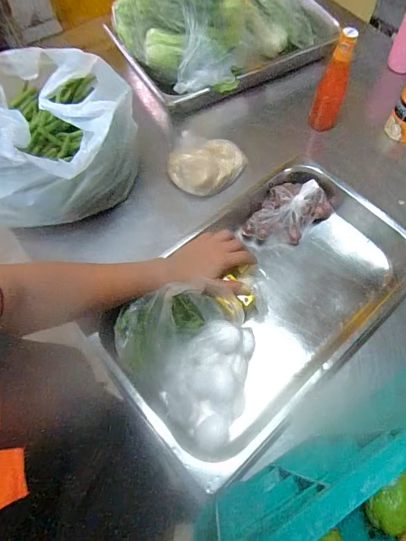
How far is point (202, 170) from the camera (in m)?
0.68
